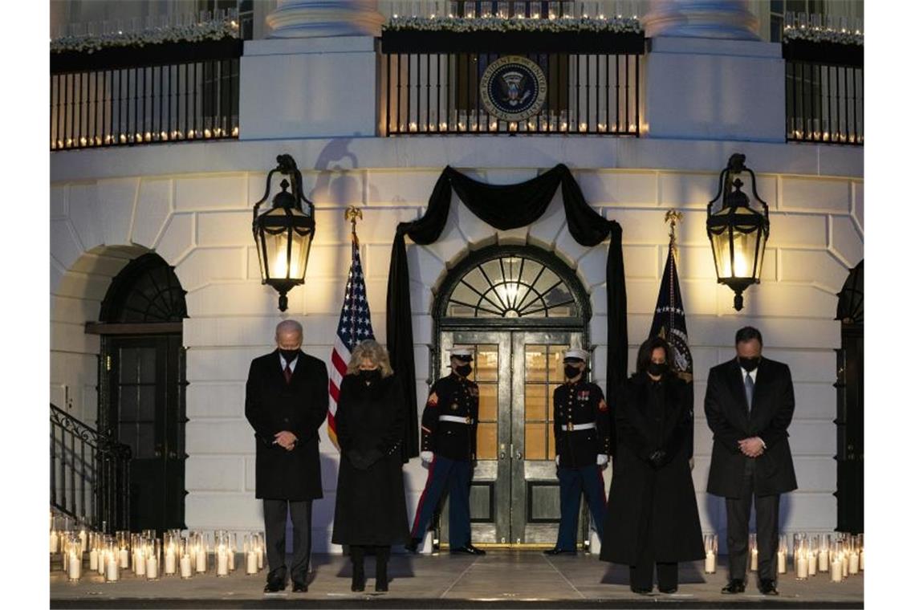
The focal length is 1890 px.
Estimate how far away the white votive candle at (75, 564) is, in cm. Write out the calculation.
Endpoints: (74, 551), (74, 581)
Real size ~ 25.8 cm
Size in the image = 581 - 551 = 30 px
Distance = focal length * real size / size in the image = 1890 * 25.8 / 30 = 1625.4 cm
